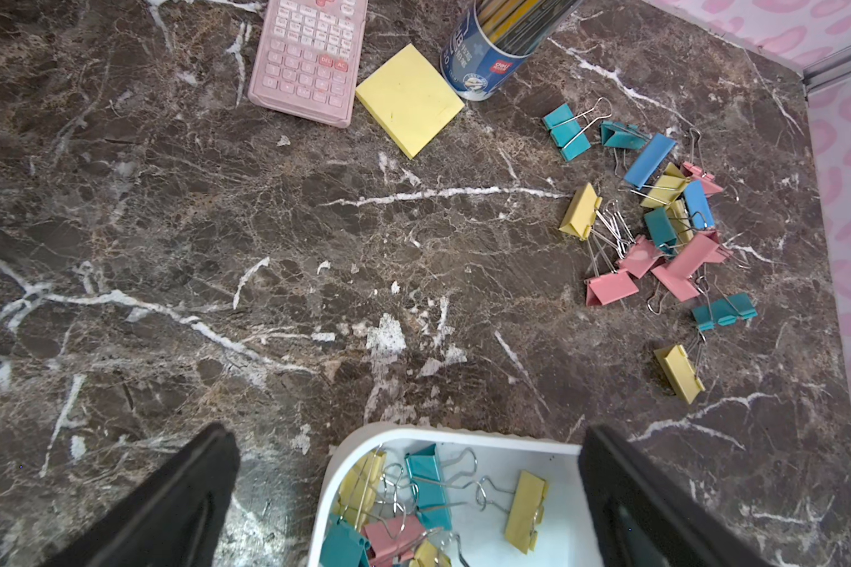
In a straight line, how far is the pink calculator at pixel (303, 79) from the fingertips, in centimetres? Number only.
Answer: 28.1
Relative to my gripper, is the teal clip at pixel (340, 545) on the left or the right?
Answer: left
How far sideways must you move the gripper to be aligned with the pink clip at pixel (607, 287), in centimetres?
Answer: right 19.7
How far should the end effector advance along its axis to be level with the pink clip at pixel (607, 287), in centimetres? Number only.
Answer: 24.4
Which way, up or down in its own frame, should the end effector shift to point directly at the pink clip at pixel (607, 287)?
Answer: down
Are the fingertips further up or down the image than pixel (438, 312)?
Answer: down
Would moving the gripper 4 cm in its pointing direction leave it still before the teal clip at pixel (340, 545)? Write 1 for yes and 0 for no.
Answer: 1
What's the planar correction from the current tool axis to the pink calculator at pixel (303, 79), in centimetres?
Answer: left 8.5, then up 5.5
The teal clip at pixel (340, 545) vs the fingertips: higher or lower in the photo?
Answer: lower
